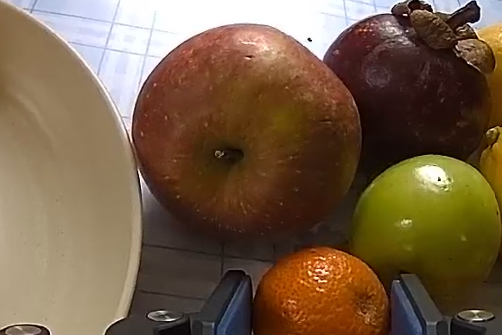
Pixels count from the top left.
1. I'm about to grab the red apple at (246, 131). How wide is it? In centimeters, please.
It measures about 6.3 cm.
2. depth of the red apple at (246, 131)
In centimeters, please.
It's 16.5 cm away.
